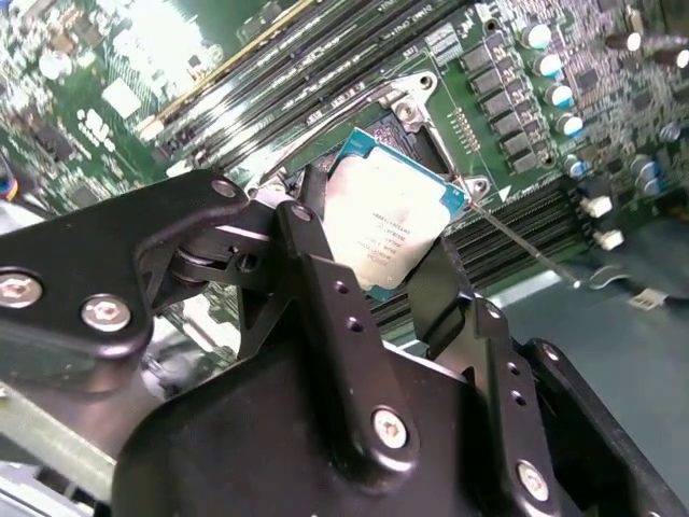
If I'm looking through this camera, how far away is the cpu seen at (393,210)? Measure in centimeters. The depth is 14 cm.
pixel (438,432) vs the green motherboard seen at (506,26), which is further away The more distant is the green motherboard seen at (506,26).
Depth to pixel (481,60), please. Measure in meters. The depth is 0.17 m.
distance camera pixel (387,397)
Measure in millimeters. Around 66 mm.
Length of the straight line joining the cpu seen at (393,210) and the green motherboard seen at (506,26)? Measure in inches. It's about 4 in.
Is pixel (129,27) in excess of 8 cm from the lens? yes
